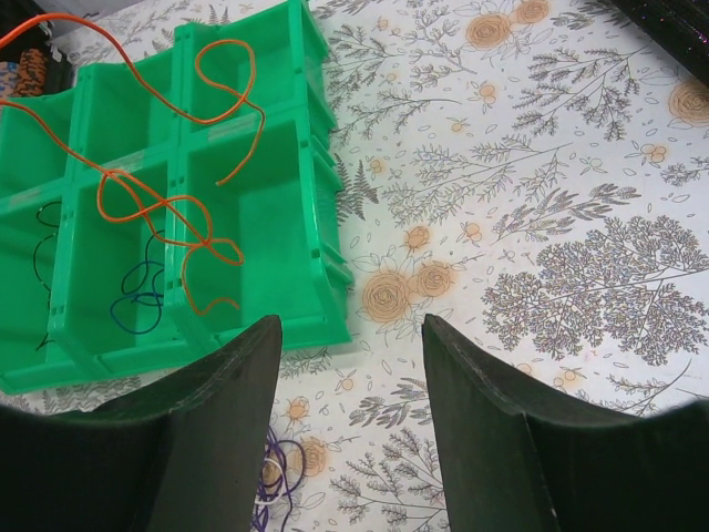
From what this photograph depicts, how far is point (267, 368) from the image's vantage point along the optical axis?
12.5 cm

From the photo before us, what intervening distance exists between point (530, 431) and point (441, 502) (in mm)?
286

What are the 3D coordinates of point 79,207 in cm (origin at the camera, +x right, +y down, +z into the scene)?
(-25.1, -5.7, 39.3)

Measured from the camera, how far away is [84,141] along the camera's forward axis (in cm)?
41.8

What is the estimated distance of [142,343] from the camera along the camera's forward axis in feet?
1.384

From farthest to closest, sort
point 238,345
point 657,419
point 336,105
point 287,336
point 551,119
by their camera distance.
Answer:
point 336,105
point 551,119
point 287,336
point 238,345
point 657,419

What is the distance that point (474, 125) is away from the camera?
37.7cm

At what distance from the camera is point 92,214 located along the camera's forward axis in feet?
1.329

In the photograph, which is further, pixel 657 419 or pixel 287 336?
pixel 287 336

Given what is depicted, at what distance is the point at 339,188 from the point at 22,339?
0.356 meters

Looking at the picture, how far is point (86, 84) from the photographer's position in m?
0.441

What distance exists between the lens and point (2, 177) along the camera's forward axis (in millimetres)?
452

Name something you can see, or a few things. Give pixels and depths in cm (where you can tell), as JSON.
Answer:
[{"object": "orange cable", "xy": [161, 202]}, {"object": "tray", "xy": [277, 222], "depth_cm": 40.9}, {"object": "blue cable", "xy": [139, 306]}]

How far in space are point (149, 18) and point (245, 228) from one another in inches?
14.61

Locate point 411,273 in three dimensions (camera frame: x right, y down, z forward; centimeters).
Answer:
(4.6, 0.2, 35.8)

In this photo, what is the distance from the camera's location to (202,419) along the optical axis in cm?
7.4

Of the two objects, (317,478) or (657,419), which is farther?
(317,478)

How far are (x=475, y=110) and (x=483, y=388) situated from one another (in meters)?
0.348
